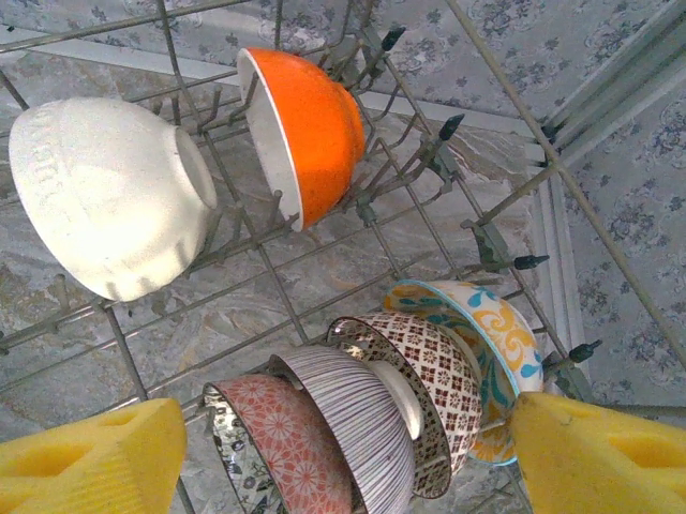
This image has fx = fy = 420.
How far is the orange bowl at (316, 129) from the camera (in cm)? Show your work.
Physical size ≈ 9.2 cm
Opposite edges: (279, 51), (334, 204)
Size in pixels = √((334 - 279)² + (204 - 51)²) = 163 px
Depth = focal length · physical size / size in pixels = 420 · 9.2 / 163 = 23.7 cm
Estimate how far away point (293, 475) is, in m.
0.185
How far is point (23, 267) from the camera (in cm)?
30.6
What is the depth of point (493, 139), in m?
0.436
